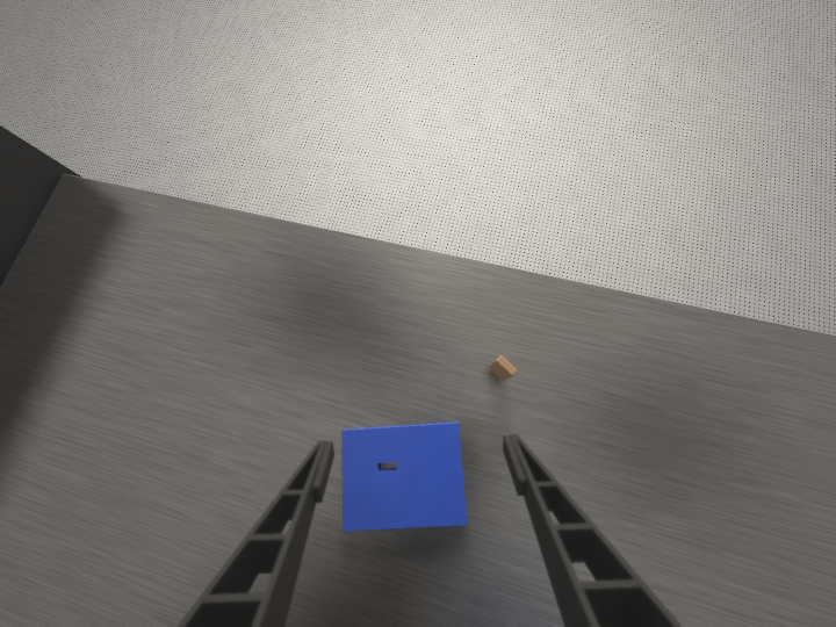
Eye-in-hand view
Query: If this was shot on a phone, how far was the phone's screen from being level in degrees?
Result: 16
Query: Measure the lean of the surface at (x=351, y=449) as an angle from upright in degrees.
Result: 90
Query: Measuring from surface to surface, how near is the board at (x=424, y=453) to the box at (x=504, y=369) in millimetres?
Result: 56
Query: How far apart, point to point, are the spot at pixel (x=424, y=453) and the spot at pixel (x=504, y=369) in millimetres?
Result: 105
